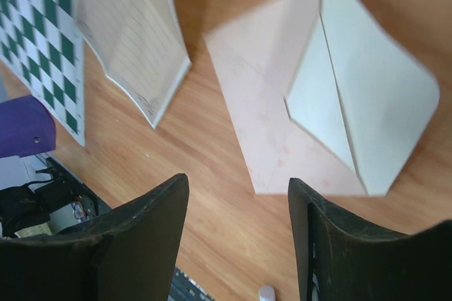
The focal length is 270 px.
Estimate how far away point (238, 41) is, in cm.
22.5
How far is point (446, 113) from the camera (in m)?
0.16
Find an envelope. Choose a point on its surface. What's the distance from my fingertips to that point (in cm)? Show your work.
Where the fingertips would meet: at (236, 181), depth ≈ 14.9 cm
Envelope: at (331, 94), depth ≈ 19.7 cm
Forward = object depth - fingertip depth = 19.7 - 14.9 = 4.8 cm
Right of the fingertips ≈ 6.7 cm
Down from the fingertips ≈ -5.8 cm
Total distance = √(forward² + right² + down²) = √(4.8² + 6.7² + (-5.8)²) = 10.1 cm
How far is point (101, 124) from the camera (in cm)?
42.6
